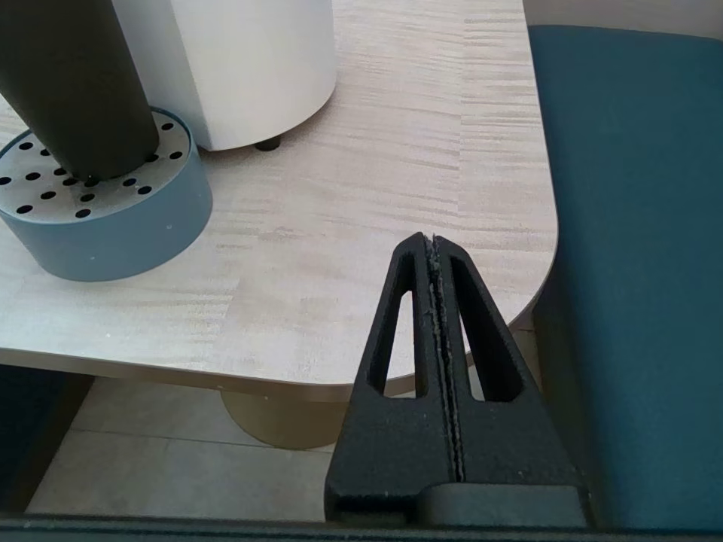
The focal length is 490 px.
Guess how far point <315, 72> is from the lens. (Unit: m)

Around 0.374 meters.

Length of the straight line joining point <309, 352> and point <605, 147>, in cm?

Around 81.1 centimeters.

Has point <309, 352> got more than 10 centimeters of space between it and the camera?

Yes.

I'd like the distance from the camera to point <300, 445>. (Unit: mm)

Around 984 millimeters.

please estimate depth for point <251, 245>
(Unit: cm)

Around 32.5 centimeters.

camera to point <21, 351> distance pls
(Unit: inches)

Around 10.9 inches.

